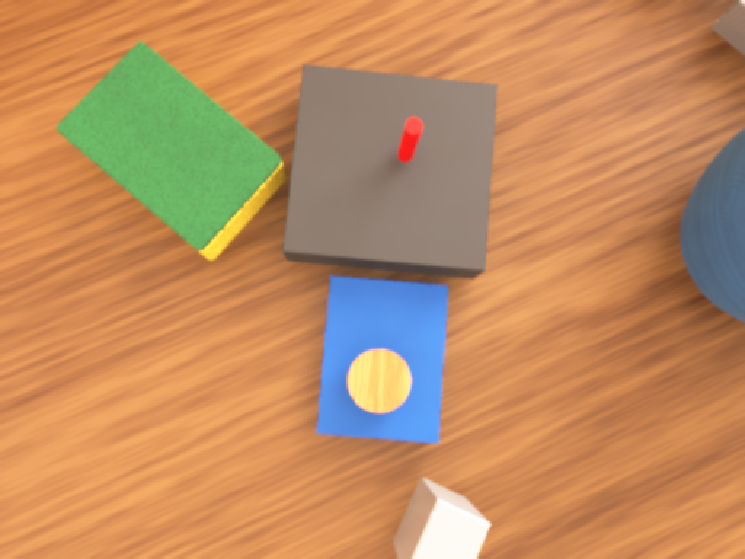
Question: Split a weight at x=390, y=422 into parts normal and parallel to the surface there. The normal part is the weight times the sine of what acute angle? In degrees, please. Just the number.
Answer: 90

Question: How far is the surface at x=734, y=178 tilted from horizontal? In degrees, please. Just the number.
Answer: 87

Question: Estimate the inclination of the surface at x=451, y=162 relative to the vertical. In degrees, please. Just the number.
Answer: 90

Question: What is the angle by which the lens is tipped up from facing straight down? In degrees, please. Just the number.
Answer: 8

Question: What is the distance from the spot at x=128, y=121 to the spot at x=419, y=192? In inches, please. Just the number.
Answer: 6.4

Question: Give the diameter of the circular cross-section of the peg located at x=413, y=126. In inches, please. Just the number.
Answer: 0.3

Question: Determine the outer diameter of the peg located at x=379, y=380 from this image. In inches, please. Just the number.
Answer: 1.3

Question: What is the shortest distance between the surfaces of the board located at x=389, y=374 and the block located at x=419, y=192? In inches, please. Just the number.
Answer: 0.3

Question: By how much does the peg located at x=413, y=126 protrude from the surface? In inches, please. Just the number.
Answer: 1.7

